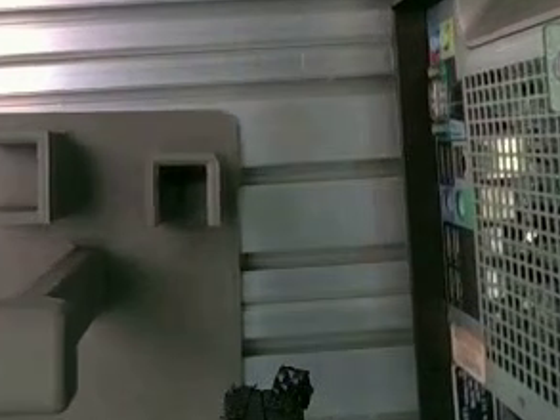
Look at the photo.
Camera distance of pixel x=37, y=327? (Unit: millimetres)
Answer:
207mm
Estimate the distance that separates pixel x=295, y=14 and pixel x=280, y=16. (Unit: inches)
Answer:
0.3in
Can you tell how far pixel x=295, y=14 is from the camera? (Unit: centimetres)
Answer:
35.1cm
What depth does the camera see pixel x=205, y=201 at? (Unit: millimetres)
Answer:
337mm
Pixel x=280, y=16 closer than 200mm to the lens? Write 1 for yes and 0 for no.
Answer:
0
